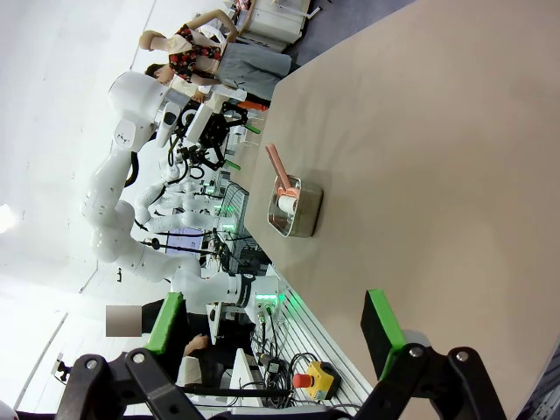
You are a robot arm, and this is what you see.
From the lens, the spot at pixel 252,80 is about 2279 millimeters away.
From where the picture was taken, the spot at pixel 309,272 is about 645 millimeters away.
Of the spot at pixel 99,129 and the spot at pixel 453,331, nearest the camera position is the spot at pixel 453,331.
